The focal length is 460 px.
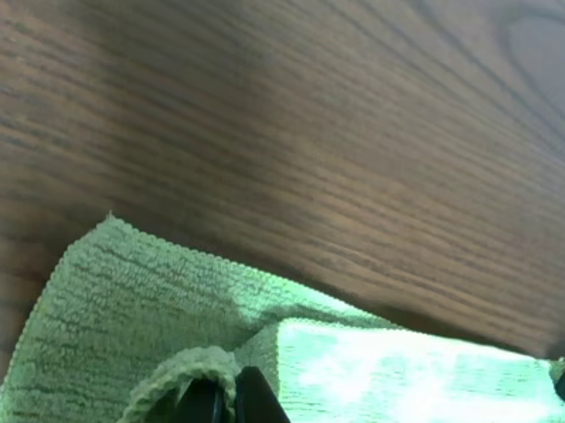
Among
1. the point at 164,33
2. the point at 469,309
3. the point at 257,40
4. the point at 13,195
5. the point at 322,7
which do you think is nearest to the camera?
the point at 13,195

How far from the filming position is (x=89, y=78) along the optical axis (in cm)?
14.8

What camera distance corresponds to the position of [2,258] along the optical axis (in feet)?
0.420

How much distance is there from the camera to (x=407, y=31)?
0.780 feet

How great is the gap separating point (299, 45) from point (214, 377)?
15.5cm

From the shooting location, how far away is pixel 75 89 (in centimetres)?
14.5

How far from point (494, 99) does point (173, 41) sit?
0.189 meters

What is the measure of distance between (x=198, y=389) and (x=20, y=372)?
0.271 ft

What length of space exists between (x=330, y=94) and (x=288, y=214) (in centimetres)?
5.9

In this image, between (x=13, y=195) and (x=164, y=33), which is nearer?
(x=13, y=195)

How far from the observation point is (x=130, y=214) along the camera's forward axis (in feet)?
0.498

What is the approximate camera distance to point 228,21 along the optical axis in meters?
0.181

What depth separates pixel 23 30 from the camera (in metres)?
0.138

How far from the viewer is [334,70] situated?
209 millimetres

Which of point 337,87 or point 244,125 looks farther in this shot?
point 337,87

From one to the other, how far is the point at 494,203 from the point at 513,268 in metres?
0.038

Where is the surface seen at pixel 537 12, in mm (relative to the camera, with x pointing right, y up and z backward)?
(155, 122, -306)

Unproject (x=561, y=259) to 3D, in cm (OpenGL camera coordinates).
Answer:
(16.5, -2.9, -29.5)

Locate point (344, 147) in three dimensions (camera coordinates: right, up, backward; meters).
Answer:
(0.026, 0.028, -0.208)

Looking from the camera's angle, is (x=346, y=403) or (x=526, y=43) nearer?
(x=346, y=403)

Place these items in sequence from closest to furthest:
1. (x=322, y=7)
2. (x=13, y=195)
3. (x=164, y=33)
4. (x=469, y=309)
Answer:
(x=13, y=195), (x=164, y=33), (x=322, y=7), (x=469, y=309)

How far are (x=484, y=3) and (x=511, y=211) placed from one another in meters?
0.118

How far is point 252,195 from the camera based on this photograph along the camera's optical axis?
180 mm
